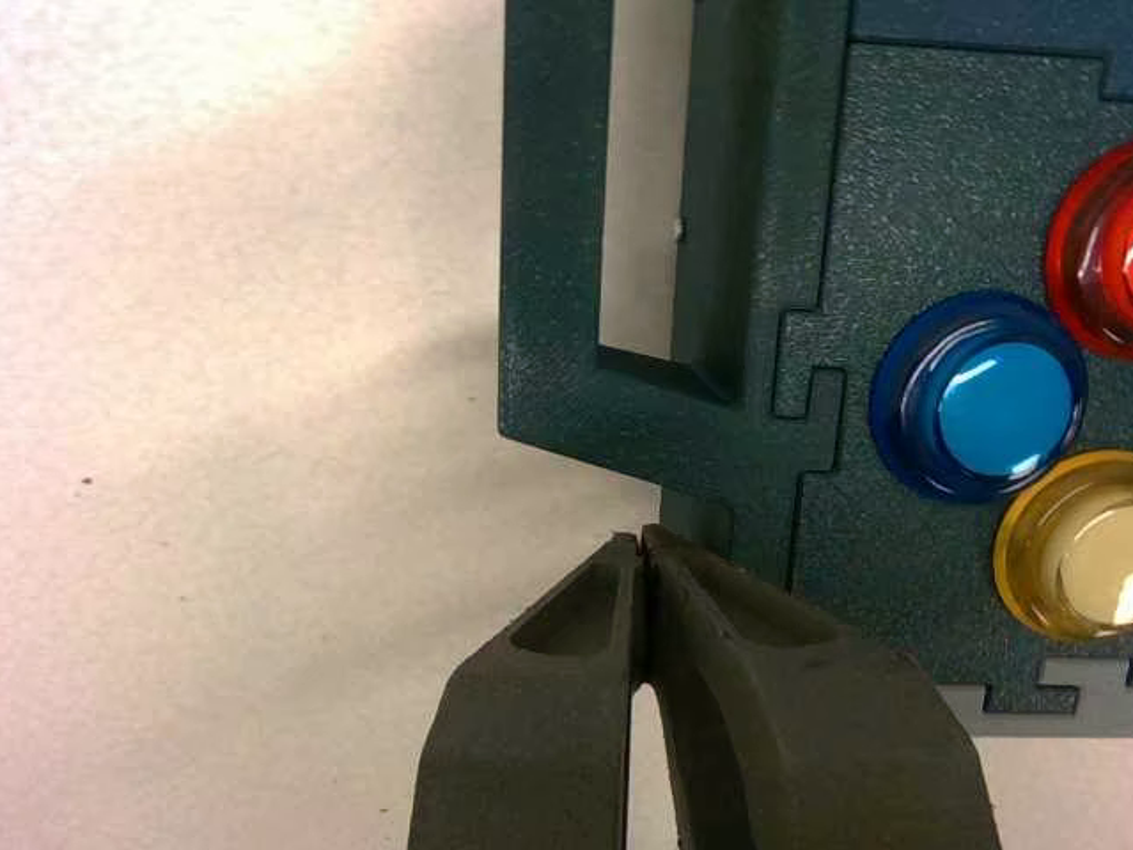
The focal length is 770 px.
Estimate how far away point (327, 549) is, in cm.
21.1
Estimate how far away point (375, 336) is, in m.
0.20
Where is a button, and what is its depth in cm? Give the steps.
Pixel: (1002, 405)
Edges: (889, 471), (1060, 324)
Apparent size = sqrt((1060 - 889)^2 + (471 - 324)^2) = 225 px
Actual size ≈ 3.2 cm
Distance = focal length * actual size / apparent size = 770 * 3.2 / 225 = 11.0 cm
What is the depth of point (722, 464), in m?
0.12
